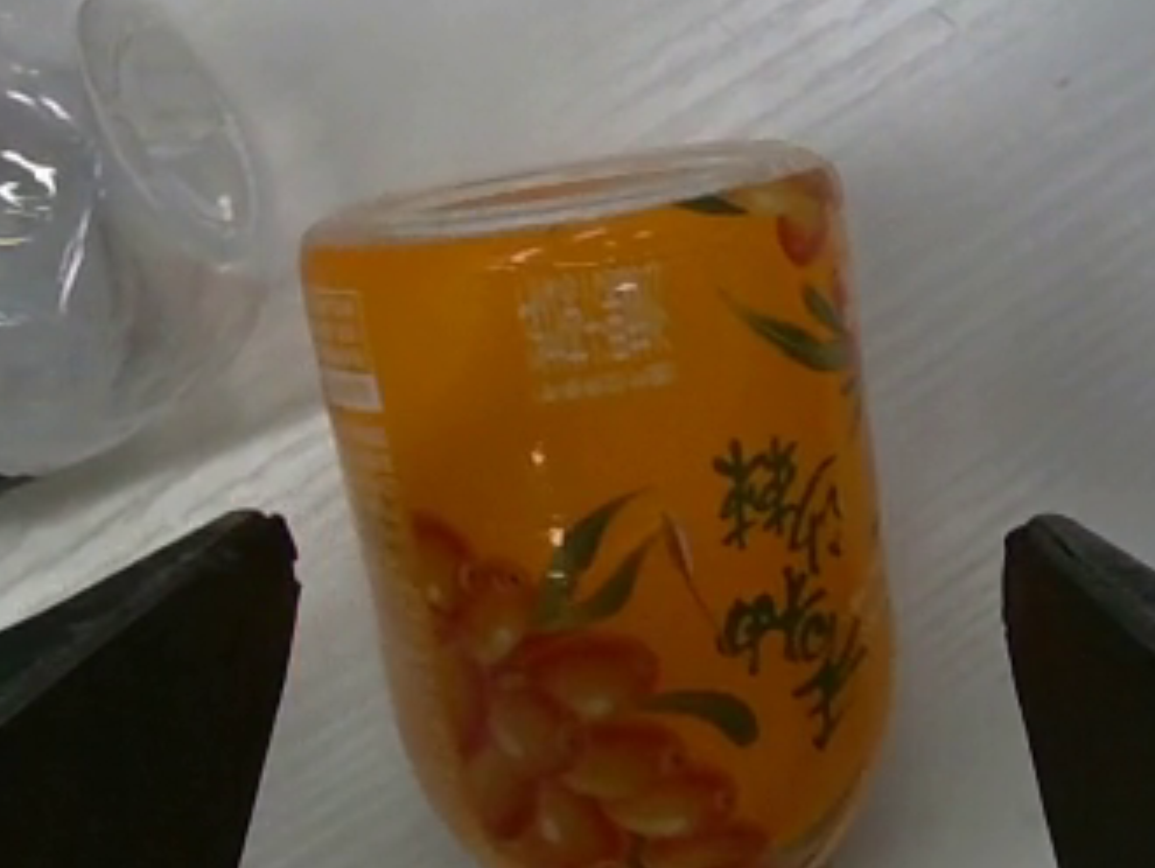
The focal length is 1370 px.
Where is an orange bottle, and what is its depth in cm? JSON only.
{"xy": [596, 404], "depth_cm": 13.9}
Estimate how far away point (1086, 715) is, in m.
0.124
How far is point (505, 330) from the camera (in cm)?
13.8
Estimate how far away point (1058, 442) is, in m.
0.209
